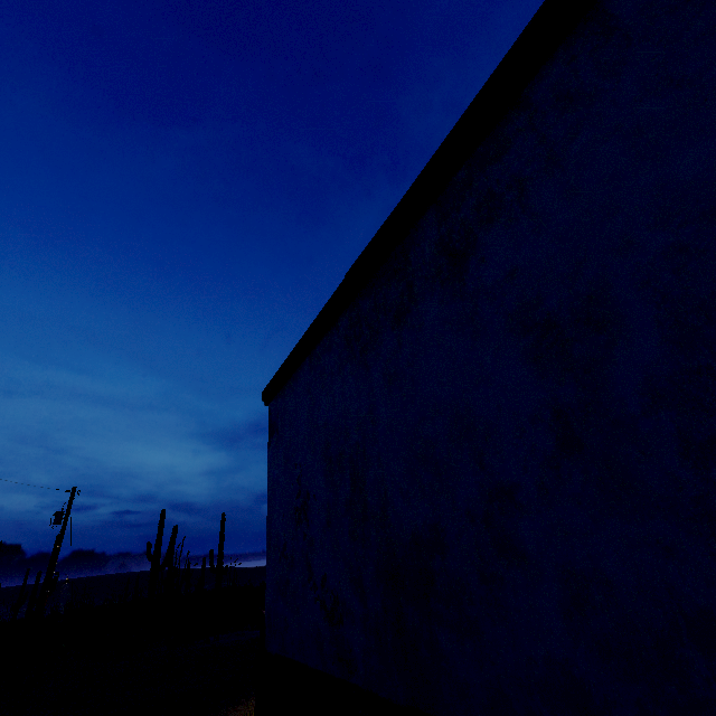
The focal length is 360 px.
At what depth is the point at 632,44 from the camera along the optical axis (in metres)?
1.64

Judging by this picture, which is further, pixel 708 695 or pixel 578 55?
pixel 578 55

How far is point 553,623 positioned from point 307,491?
2840mm

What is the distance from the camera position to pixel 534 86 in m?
2.10

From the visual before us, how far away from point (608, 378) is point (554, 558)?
2.70ft

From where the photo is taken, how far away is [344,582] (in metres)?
3.03

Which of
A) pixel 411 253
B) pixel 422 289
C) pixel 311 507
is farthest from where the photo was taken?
pixel 311 507

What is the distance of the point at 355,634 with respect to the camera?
2.77 metres

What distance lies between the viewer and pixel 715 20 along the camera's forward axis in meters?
1.38

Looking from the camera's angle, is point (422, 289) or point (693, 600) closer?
point (693, 600)

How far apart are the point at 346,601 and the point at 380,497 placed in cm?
99

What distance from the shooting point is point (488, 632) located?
1796mm

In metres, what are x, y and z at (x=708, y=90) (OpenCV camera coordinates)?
(1.34, -1.02, 1.36)

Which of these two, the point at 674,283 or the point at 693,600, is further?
the point at 674,283

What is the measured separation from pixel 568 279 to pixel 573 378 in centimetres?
49

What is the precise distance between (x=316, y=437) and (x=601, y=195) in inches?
129

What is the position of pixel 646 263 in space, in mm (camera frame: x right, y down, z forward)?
(1169, -383, 1452)

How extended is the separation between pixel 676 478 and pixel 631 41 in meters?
1.92

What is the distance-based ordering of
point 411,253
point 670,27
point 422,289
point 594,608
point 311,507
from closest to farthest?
point 594,608 → point 670,27 → point 422,289 → point 411,253 → point 311,507

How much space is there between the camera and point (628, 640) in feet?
4.29

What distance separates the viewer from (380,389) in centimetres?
301

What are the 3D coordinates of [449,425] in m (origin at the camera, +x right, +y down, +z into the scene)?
(0.58, 0.43, 2.26)

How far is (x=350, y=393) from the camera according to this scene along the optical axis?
3465 millimetres
